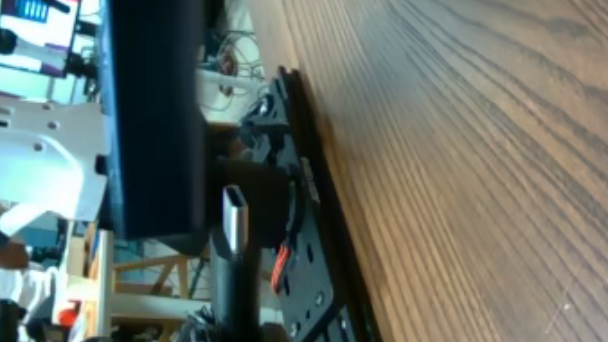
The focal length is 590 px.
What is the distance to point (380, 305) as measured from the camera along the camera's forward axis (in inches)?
14.59

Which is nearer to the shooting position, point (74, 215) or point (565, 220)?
point (565, 220)

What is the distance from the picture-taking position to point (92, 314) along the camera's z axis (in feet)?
5.484

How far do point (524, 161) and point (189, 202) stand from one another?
260mm

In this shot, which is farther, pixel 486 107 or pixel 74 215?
pixel 74 215

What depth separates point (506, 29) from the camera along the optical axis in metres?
0.309

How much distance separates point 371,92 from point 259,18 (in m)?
0.319

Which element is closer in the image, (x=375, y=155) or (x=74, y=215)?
(x=74, y=215)

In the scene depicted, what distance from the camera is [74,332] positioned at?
185.8cm

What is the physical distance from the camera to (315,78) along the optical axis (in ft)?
1.689

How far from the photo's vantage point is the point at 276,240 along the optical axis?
1.397ft

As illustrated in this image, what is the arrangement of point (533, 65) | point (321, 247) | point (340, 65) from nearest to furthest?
point (533, 65) < point (321, 247) < point (340, 65)

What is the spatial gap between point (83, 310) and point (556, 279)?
5.817 feet

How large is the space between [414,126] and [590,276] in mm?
149

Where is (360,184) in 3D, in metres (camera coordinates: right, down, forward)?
(0.039, 0.009, 0.417)

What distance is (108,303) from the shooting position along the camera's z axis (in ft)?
5.342

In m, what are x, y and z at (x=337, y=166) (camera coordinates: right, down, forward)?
(0.024, -0.004, 0.452)

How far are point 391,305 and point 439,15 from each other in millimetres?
179

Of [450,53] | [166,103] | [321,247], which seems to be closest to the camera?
[166,103]

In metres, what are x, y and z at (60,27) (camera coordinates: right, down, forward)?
(-1.464, -0.858, 3.344)

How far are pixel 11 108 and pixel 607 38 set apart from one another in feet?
1.038

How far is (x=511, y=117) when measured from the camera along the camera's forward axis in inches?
11.71

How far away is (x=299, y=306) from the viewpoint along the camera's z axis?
411 mm
